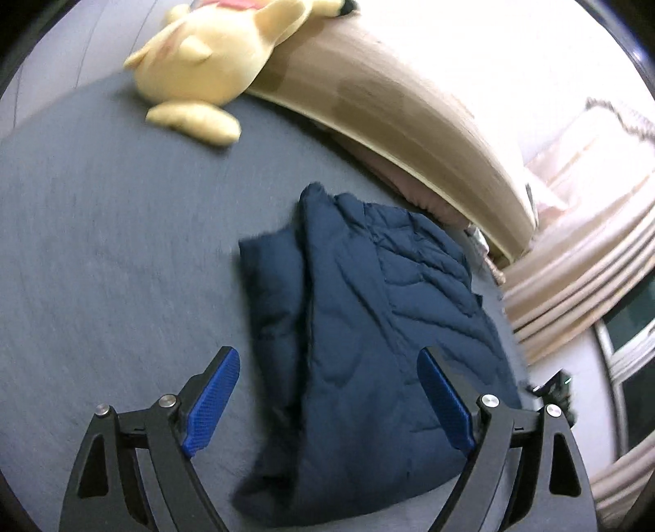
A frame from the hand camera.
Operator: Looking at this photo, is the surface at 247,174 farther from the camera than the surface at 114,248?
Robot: Yes
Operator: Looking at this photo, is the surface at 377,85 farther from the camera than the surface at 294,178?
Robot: Yes
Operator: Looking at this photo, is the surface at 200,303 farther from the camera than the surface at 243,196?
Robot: No
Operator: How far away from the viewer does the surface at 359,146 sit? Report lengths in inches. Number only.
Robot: 20
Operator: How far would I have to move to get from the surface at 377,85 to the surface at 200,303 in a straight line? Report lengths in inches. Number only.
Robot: 20
